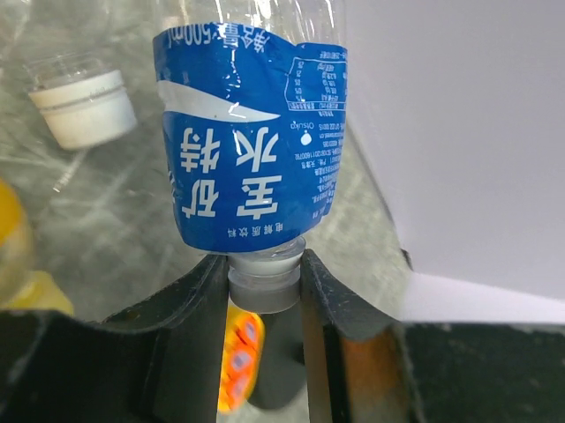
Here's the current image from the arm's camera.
Could you estimate how far the blue label located at x=257, y=150 is from the camera? No need to be exact. About 0.09 m.
Judging by depth only, is the white cap located at x=84, y=107 nearer to the viewer than the spot at pixel x=364, y=40? Yes.
Length of the straight line joining the white cap located at x=84, y=107 and the blue label located at x=257, y=150? No need to be exact. About 0.09 m.
Looking at this photo, is the spot at pixel x=377, y=159 or the spot at pixel x=494, y=154 farther from where the picture was taken? The spot at pixel x=377, y=159.
Less than 0.04 m between the lens and the spot at pixel x=270, y=204? No.
Depth reading at the spot at pixel x=417, y=138? No need to be exact. About 0.38 m.
I want to know how far the spot at pixel x=284, y=345 is from the camera. No need to be exact. About 0.29 m.
